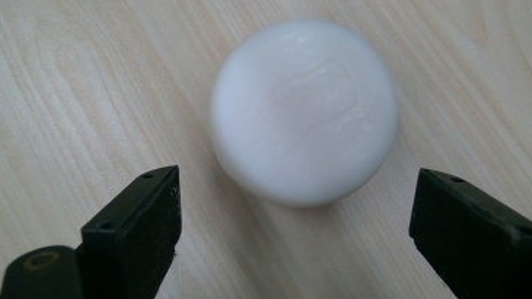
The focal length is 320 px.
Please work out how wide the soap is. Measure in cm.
6.3 centimeters
